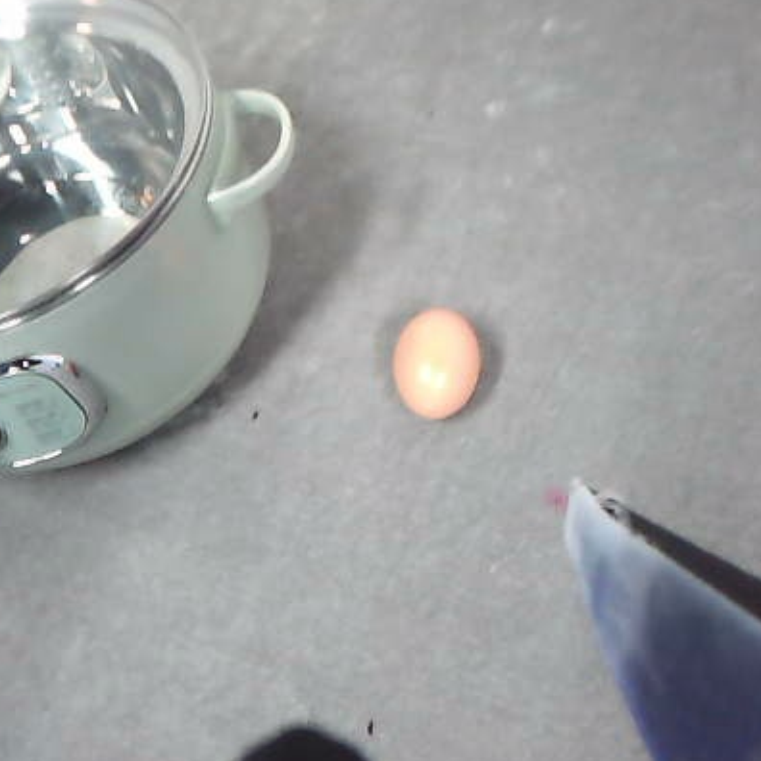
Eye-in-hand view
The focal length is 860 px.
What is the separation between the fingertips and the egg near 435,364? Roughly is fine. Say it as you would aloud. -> twenty-nine centimetres
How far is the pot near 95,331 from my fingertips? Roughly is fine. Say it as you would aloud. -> twenty-five centimetres
